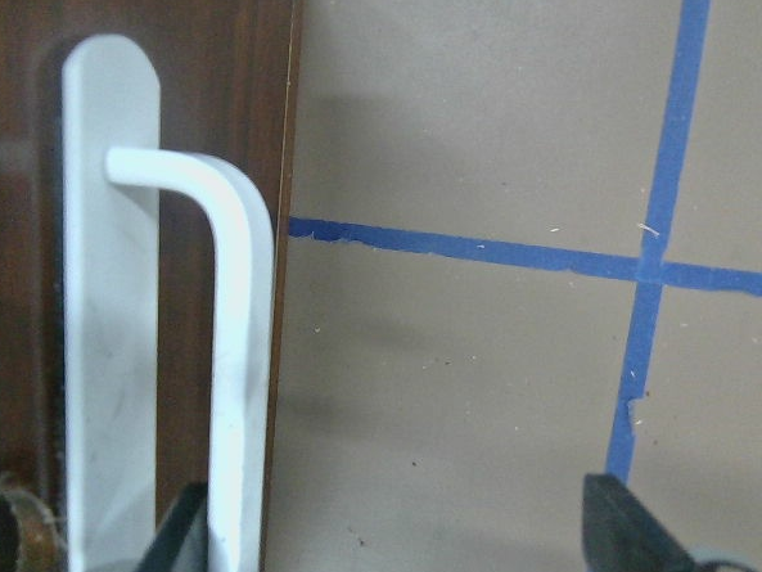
**In the image from the wrist camera, what shift lines the gripper up on the white handle near (115, 163)?**
Left by 2.6 inches and up by 3.4 inches

